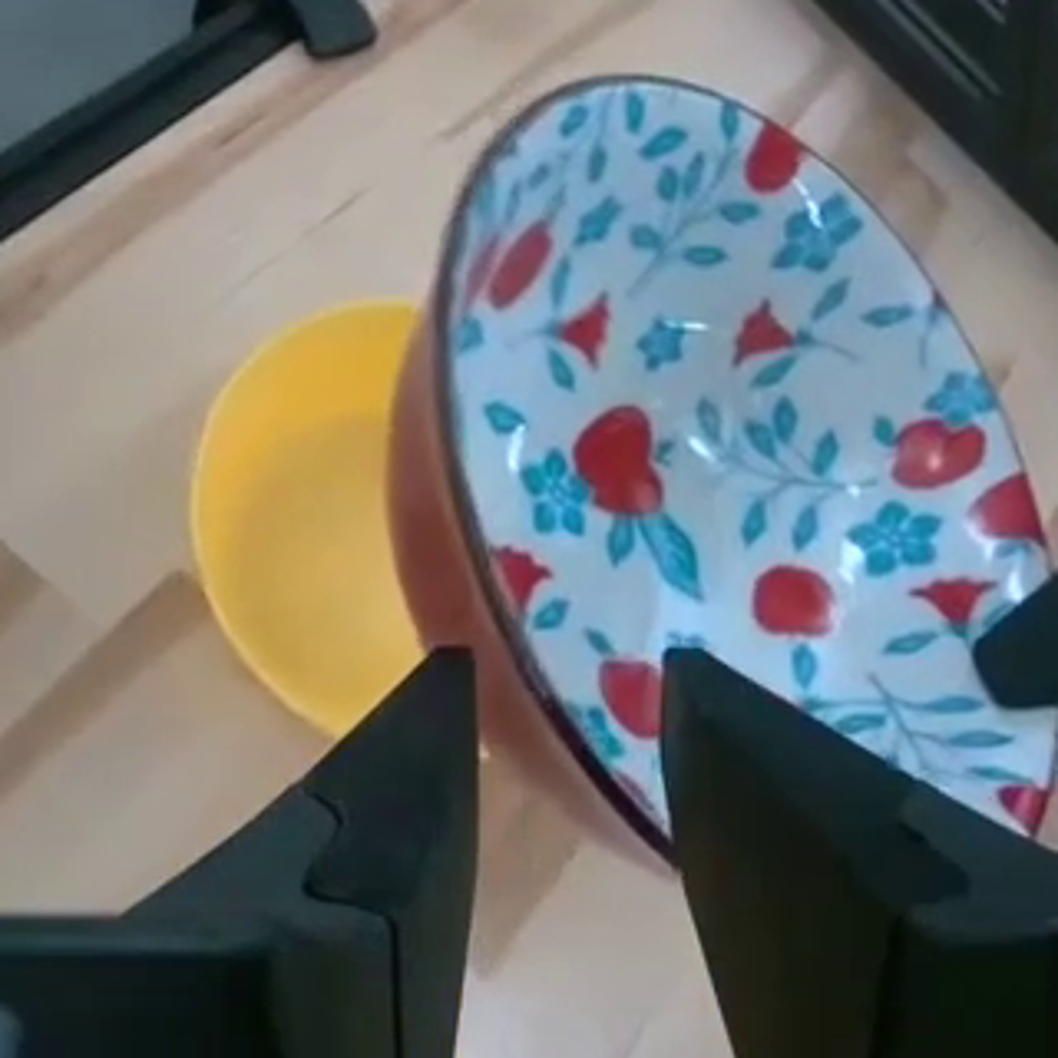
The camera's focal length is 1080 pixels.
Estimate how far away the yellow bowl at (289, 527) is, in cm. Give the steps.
Physical size: about 10.2 cm
Opposite edges: (302, 323), (309, 720)
Size in the image = sqrt((309 - 302)^2 + (720 - 323)^2) = 397 px
Depth = focal length * physical size / size in the image = 1080 * 10.2 / 397 = 27.7 cm
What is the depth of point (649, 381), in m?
0.18
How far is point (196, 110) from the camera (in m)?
0.33
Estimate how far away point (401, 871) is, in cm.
6.4
